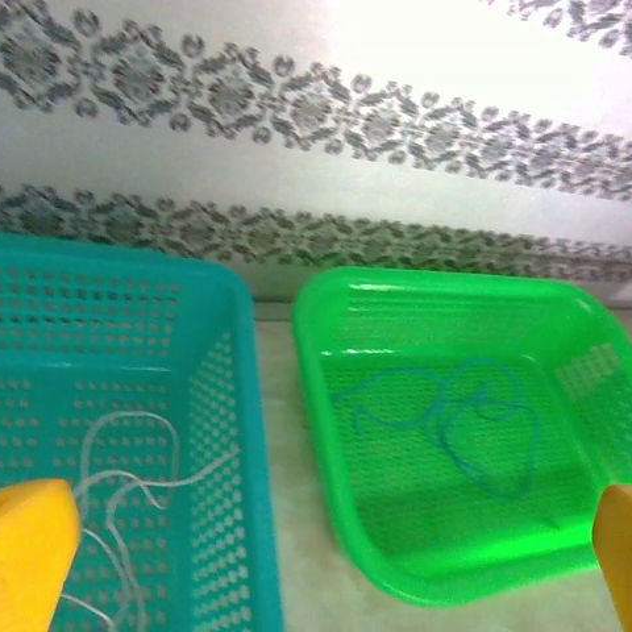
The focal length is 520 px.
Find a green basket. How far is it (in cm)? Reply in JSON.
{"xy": [315, 396], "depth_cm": 36.2}
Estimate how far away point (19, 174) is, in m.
0.360
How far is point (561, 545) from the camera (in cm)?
45.2
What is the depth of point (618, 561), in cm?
8.8
